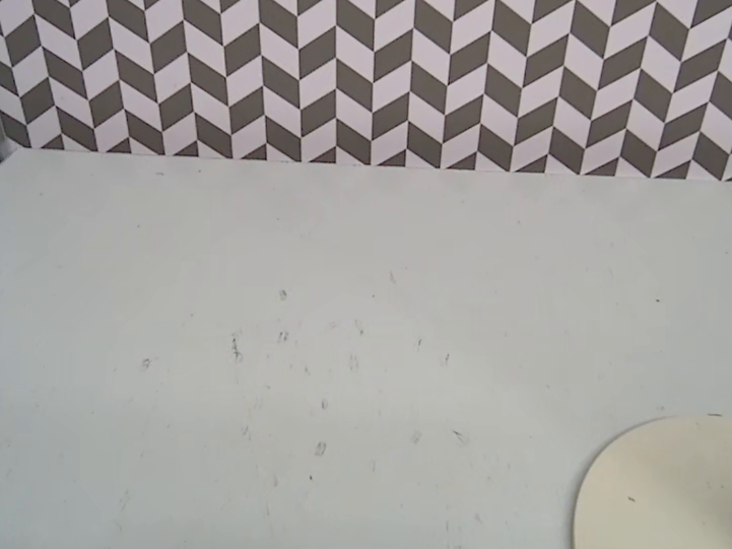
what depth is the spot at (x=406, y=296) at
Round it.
roughly 14 inches
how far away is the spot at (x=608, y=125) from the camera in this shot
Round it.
roughly 18 inches
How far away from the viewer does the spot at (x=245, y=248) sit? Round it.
roughly 15 inches
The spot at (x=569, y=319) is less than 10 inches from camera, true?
no
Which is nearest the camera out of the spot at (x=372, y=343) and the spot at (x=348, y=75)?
the spot at (x=372, y=343)
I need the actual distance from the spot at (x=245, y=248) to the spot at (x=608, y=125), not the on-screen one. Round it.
roughly 10 inches
